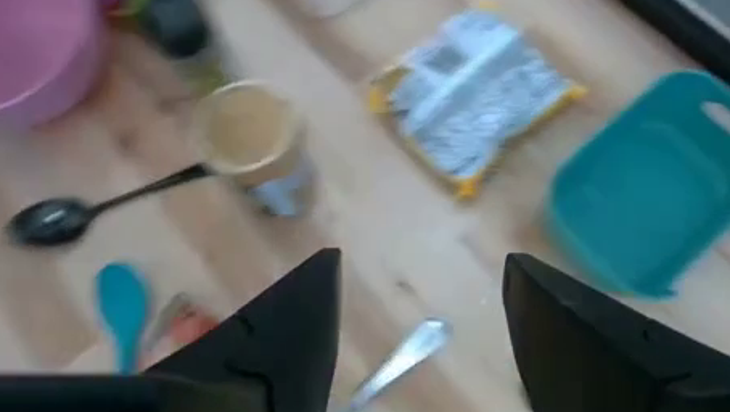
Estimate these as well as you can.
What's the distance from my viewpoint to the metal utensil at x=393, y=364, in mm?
362 millimeters.
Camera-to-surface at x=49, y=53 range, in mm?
433 millimeters.
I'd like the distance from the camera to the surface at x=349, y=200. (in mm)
398 millimeters.
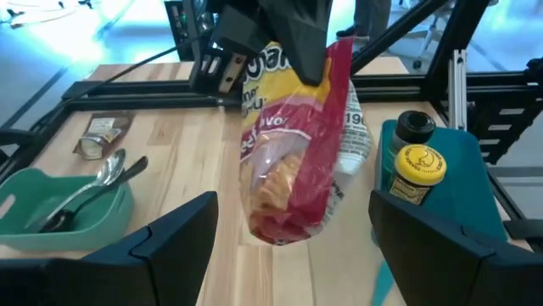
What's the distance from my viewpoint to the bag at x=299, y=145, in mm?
119 millimeters.
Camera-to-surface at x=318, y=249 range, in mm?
341 millimeters.
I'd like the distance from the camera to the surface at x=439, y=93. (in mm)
526 millimeters.
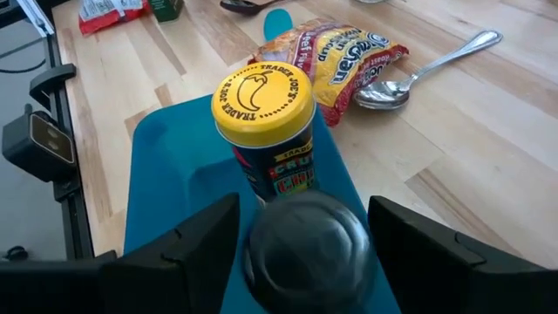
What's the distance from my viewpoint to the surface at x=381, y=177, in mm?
219 millimeters.
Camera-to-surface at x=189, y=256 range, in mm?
61 millimeters.
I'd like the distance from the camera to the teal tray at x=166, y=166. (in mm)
226 millimeters.
